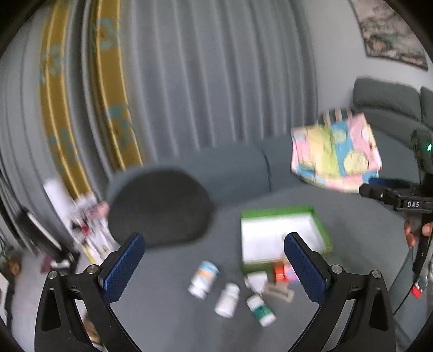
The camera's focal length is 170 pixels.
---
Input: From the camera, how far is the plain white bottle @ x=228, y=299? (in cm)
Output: 33.2 centimetres
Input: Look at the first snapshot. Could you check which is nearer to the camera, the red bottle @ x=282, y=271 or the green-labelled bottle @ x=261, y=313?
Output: the green-labelled bottle
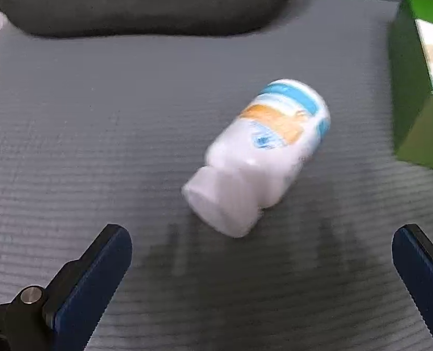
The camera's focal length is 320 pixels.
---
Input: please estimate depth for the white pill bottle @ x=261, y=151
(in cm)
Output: 17.0 centimetres
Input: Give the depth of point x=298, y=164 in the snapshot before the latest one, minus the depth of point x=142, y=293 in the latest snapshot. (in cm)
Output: 58.8 centimetres
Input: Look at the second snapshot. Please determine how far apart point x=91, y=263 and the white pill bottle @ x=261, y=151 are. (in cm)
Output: 10.9 centimetres
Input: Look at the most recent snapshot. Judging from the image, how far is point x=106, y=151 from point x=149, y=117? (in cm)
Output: 4.4 centimetres
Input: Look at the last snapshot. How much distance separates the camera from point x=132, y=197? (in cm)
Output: 20.4 centimetres
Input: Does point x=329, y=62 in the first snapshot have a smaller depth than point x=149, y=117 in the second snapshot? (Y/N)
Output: N
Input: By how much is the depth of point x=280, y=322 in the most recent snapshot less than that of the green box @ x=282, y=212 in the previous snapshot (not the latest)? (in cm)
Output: 38.9 centimetres
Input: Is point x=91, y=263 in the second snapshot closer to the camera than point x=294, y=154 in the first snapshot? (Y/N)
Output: Y
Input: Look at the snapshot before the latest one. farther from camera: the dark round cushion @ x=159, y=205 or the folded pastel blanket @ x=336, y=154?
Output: the folded pastel blanket
